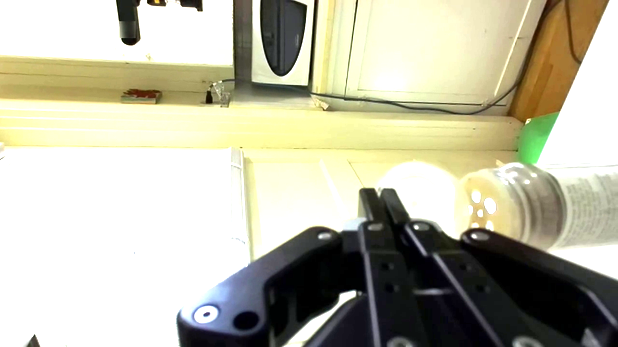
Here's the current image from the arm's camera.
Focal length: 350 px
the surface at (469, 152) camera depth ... 1.6 meters
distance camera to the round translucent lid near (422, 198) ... 0.2 meters
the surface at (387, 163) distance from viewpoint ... 1.4 meters
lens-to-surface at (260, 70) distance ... 1.7 meters
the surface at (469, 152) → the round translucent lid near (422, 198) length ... 1.5 meters
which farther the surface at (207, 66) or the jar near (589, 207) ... the surface at (207, 66)
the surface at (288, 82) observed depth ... 1.7 meters
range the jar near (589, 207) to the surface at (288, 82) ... 1.6 meters
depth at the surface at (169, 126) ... 1.3 meters
